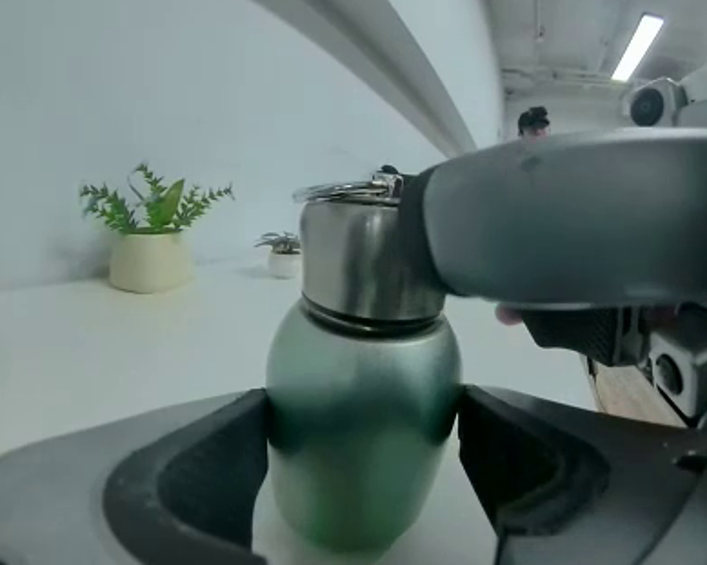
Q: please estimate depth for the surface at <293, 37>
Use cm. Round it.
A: 51 cm.
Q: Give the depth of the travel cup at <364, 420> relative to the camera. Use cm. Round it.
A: Roughly 7 cm from the viewpoint.
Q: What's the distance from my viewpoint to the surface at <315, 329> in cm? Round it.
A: It's 7 cm away.
